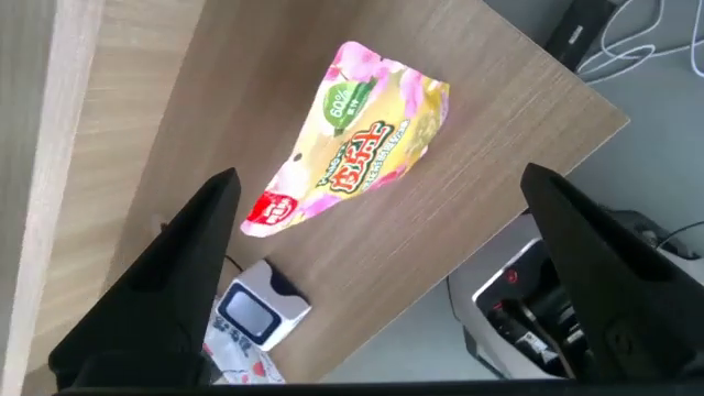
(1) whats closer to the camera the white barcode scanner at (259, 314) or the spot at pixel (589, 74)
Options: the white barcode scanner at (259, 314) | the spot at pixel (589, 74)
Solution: the white barcode scanner at (259, 314)
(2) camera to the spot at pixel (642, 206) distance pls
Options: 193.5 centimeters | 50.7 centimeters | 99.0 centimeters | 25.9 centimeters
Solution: 99.0 centimeters
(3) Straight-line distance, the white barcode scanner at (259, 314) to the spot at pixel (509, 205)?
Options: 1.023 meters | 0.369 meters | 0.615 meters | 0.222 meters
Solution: 0.369 meters
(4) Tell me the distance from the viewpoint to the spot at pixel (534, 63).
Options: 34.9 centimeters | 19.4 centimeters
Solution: 34.9 centimeters
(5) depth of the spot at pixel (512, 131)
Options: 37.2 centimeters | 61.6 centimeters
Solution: 37.2 centimeters
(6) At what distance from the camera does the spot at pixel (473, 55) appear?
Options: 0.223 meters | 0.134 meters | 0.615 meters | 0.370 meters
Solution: 0.370 meters
